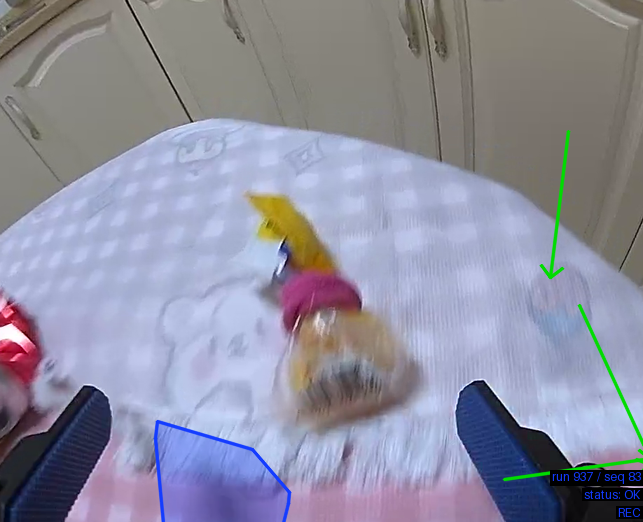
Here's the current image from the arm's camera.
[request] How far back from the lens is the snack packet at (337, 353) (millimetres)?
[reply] Approximately 130 mm.
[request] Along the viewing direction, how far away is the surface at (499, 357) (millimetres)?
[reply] The surface at (499, 357) sits about 142 mm away.
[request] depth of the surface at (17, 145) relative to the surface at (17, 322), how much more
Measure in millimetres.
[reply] Around 636 mm deeper.
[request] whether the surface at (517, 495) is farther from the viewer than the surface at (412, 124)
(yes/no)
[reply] no
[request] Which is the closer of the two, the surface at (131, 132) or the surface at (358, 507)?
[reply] That would be the surface at (358, 507).
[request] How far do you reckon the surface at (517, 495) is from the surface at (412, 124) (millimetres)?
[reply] It comes to 776 mm.
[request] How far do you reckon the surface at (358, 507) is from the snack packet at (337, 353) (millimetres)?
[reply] I get 53 mm.
